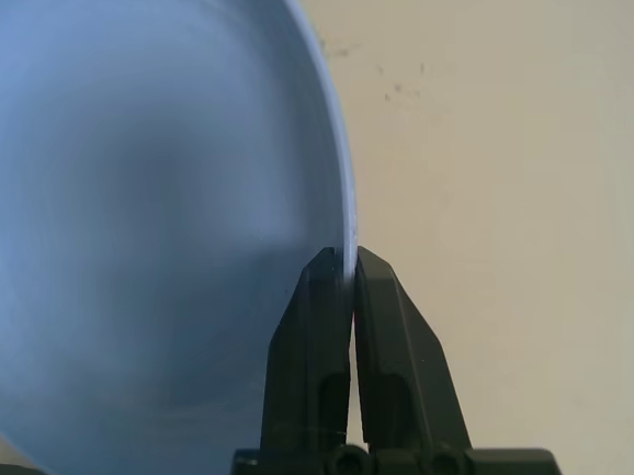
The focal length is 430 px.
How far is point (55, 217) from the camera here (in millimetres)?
173

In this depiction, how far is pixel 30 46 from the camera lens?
6.32 inches

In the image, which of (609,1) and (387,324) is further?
(609,1)

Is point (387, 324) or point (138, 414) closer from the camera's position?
point (387, 324)

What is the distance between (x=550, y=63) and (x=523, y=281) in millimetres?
94

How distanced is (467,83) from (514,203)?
5.5cm

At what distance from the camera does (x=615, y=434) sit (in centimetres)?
17.4

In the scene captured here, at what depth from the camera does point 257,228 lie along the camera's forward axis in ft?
0.53

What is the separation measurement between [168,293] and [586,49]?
20.3 cm

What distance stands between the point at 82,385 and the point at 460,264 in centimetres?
16.4

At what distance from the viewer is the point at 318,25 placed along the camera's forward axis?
0.626 ft

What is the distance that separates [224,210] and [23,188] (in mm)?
84

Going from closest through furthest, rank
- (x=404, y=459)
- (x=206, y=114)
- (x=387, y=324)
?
(x=404, y=459)
(x=387, y=324)
(x=206, y=114)

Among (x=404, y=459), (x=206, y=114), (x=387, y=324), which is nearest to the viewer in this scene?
(x=404, y=459)

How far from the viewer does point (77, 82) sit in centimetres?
16.4

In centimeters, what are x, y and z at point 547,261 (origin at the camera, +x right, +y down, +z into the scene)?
(9.5, 1.0, 18.0)

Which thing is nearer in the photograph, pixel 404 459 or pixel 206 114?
pixel 404 459

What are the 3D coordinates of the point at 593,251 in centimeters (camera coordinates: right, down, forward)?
(11.4, 0.6, 17.9)

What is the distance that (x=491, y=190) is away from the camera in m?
0.18

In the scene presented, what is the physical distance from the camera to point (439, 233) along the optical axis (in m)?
0.18

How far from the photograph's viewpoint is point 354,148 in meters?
0.19

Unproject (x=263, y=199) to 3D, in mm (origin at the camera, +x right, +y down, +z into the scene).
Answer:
(-20, -14, 159)

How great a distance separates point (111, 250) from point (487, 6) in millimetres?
192
